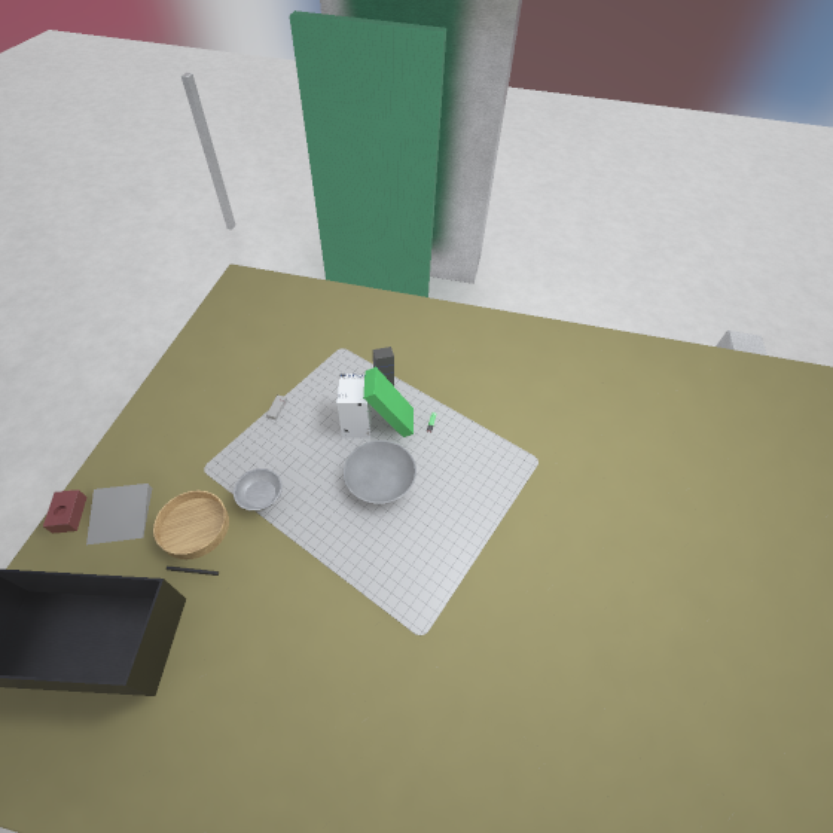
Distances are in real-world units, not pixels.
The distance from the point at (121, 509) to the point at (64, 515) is 8.0 cm.
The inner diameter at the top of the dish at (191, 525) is 10.8 cm.
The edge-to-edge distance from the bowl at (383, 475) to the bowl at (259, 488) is 10.5 cm.
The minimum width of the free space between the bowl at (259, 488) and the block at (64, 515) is 25.4 cm.
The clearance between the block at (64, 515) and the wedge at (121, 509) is 1.9 cm.
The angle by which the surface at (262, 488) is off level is 2 degrees.
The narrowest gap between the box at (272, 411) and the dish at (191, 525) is 18.4 cm.
